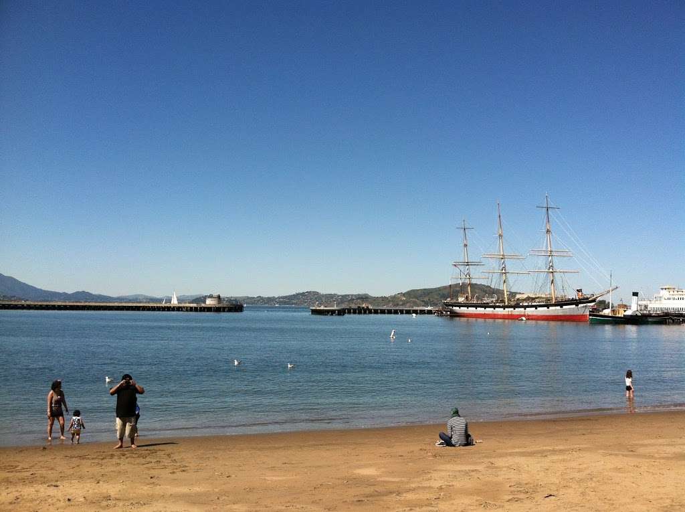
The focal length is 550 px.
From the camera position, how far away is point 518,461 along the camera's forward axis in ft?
40.8

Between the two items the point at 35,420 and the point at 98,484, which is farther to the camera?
the point at 35,420

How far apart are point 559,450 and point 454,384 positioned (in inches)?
690

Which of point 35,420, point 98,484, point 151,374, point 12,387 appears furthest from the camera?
point 151,374

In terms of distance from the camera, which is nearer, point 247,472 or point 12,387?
point 247,472

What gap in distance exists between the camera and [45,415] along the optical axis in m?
20.8

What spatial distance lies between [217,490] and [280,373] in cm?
2564

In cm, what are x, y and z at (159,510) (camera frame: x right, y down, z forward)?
(-302, 420, 908)

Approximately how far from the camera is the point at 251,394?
2706 centimetres

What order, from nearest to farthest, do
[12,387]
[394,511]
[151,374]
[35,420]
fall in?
[394,511] < [35,420] < [12,387] < [151,374]

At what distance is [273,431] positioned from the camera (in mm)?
18328

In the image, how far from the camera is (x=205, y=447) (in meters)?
15.2

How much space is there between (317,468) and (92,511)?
4.81 meters

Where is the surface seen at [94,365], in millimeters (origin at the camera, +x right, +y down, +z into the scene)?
(-17927, 7887, 39719)

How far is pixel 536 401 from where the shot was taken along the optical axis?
25.4m

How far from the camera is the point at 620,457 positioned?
41.4ft

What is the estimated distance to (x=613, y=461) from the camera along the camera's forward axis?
12.2m

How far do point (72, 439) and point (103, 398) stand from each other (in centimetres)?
1006

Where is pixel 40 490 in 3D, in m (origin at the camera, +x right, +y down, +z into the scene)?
(-5.60, 4.34, 10.18)

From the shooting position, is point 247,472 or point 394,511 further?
point 247,472

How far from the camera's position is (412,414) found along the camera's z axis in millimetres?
21734

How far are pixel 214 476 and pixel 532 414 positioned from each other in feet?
48.1

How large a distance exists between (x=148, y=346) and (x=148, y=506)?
51.5 metres
